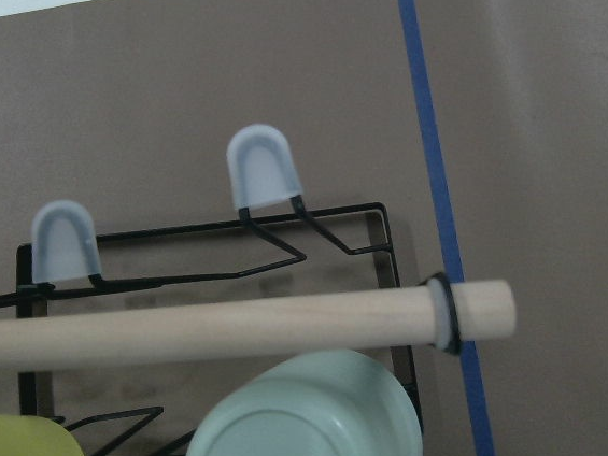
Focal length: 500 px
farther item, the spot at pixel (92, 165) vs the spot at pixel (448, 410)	The spot at pixel (92, 165).
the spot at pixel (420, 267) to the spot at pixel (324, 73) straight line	0.139m.
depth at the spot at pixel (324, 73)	0.327m.
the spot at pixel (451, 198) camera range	0.302m.
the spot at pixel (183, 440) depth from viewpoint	0.285m.
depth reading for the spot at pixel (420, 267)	0.296m.
